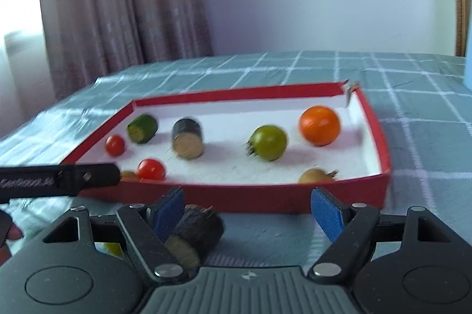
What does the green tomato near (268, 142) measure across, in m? 0.035m
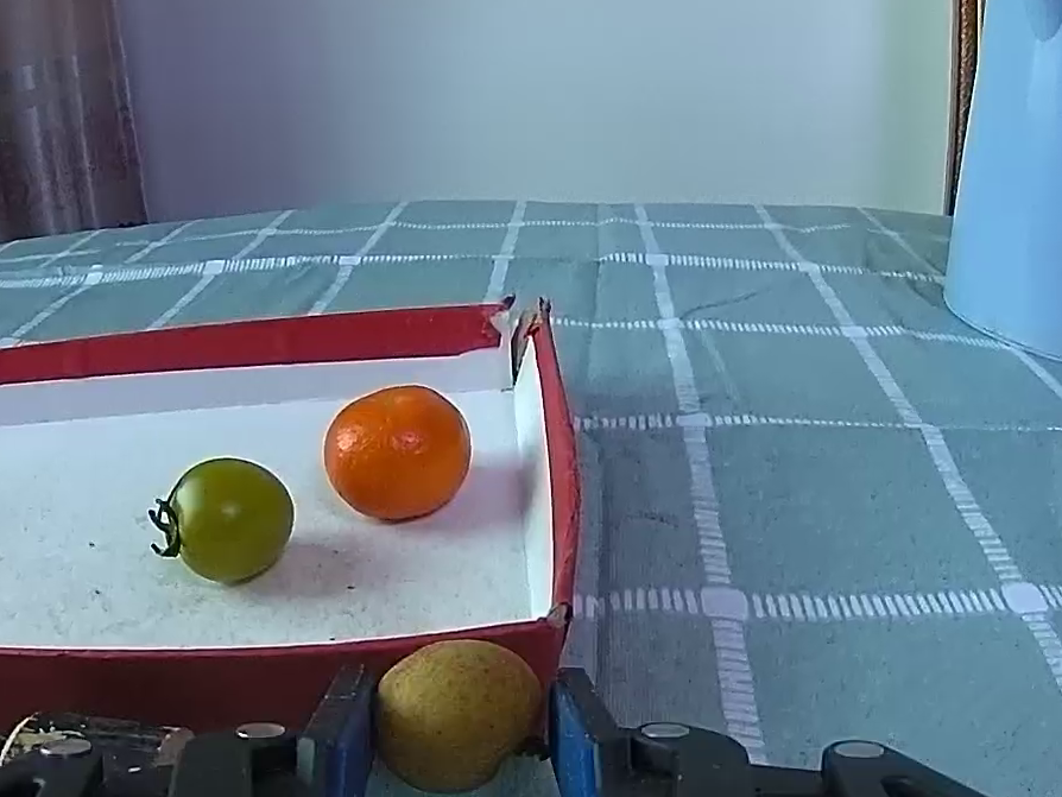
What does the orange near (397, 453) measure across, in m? 0.045m
